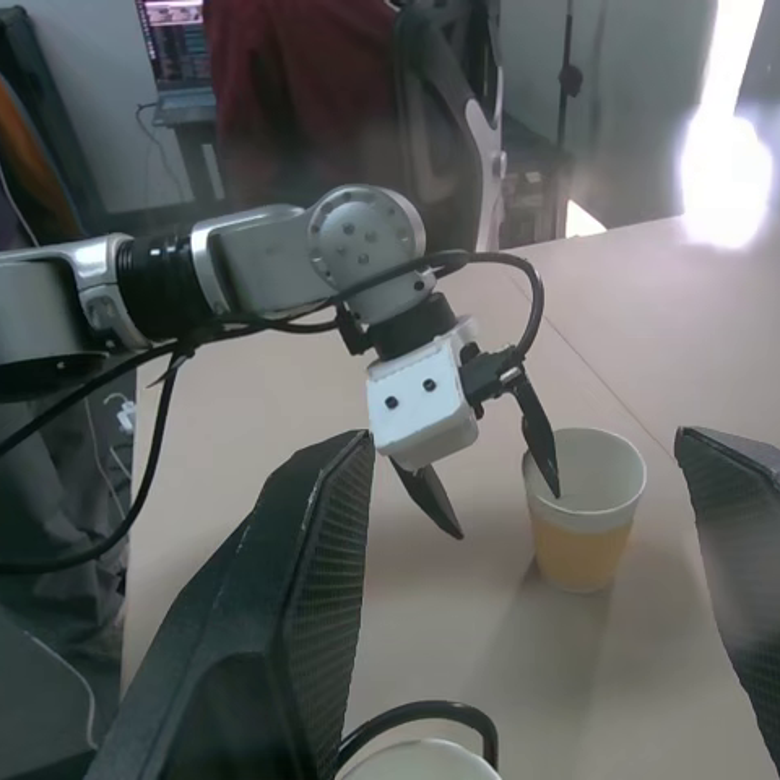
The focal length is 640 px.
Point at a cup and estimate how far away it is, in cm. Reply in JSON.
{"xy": [584, 515], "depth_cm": 34.3}
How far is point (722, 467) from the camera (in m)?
0.09
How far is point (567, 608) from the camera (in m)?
0.39
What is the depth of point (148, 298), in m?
0.33
